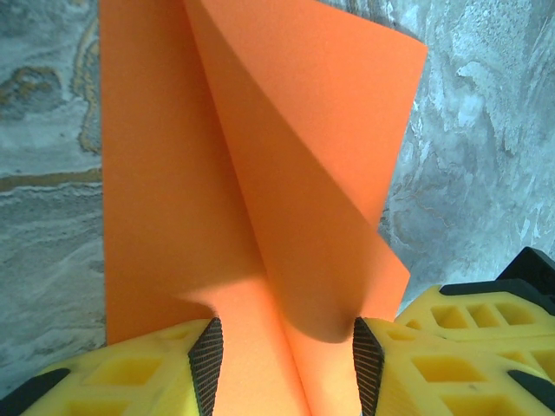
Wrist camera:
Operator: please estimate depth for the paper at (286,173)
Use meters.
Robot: 0.086 meters.
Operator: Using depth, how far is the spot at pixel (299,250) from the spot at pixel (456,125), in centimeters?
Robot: 10.2 centimeters.
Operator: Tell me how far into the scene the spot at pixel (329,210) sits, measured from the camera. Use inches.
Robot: 3.9 inches.
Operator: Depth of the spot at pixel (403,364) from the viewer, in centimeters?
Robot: 6.5 centimeters.
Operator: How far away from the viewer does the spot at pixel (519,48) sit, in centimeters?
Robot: 16.3 centimeters.
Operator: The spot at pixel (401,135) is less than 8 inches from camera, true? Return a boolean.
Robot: True
